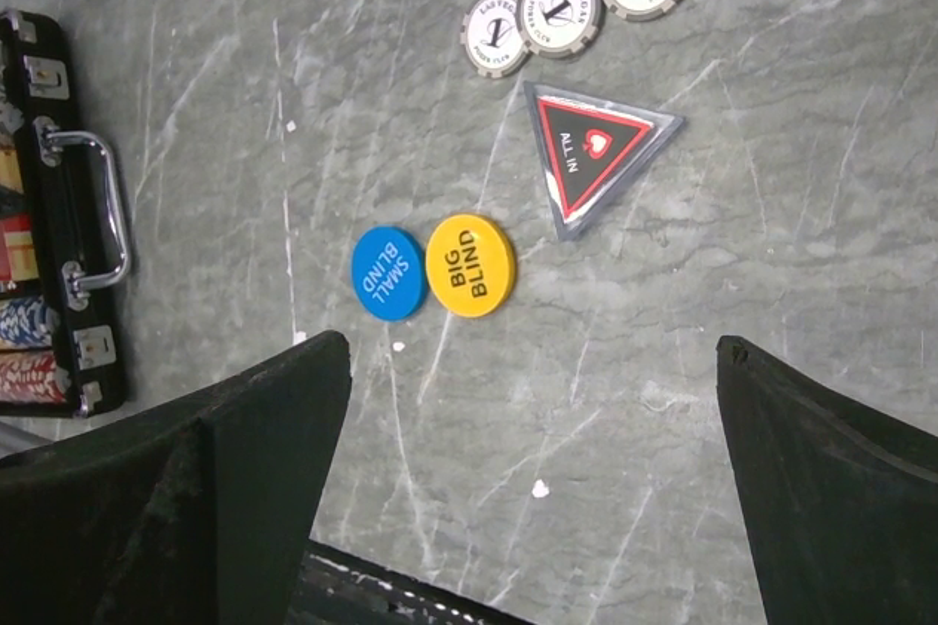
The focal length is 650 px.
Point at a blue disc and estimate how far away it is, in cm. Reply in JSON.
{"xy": [388, 264], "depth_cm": 33.6}
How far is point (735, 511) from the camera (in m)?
0.263
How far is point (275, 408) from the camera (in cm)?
11.0
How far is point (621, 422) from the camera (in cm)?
28.5
